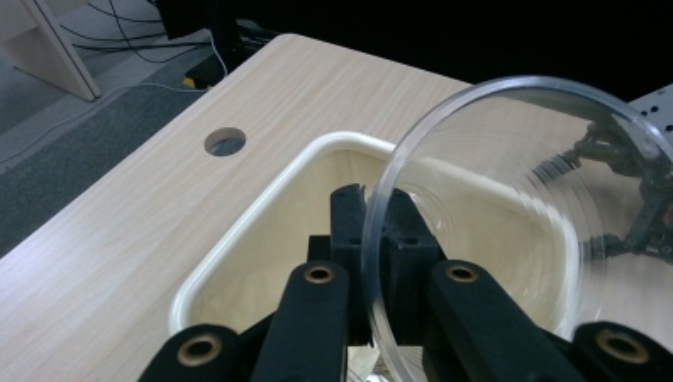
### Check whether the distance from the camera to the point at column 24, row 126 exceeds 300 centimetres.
No.

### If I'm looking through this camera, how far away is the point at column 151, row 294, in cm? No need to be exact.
32

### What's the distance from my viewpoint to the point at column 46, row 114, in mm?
1488

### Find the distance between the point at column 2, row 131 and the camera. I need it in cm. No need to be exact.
143

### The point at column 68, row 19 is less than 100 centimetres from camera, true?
No.

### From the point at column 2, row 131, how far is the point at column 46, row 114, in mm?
158

